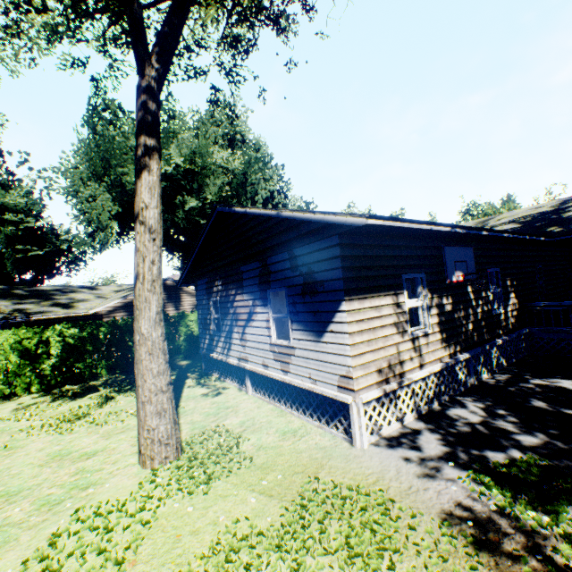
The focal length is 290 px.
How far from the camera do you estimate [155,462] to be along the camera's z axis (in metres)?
5.97

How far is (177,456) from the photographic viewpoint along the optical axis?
6.27 meters

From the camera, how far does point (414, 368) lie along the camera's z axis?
7.13 metres

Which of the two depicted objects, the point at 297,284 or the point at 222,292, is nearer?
the point at 297,284

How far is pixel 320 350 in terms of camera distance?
673 centimetres

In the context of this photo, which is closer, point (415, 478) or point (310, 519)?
point (310, 519)

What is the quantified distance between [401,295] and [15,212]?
44369mm

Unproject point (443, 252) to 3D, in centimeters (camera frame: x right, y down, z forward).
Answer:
(426, -91, 773)

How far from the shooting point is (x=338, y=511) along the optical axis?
4277 mm

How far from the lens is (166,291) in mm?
24062

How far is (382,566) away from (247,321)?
720cm

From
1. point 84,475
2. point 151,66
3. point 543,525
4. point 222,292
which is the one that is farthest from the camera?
point 222,292

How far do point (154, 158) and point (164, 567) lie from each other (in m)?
7.28

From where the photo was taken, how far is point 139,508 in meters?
4.77

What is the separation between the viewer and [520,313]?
11.4m

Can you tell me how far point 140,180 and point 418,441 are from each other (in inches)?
326

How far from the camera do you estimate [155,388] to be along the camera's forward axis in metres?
6.12

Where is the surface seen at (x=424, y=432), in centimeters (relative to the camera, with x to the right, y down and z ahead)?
(309, 325, 635)

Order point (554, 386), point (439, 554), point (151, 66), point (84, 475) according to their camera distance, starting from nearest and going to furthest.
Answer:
point (439, 554) < point (84, 475) < point (151, 66) < point (554, 386)

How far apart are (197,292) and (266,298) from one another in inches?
261

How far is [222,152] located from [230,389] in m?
24.1

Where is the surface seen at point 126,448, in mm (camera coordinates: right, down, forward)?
(-3905, 3970, 7000)

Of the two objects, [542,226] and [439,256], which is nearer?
[439,256]
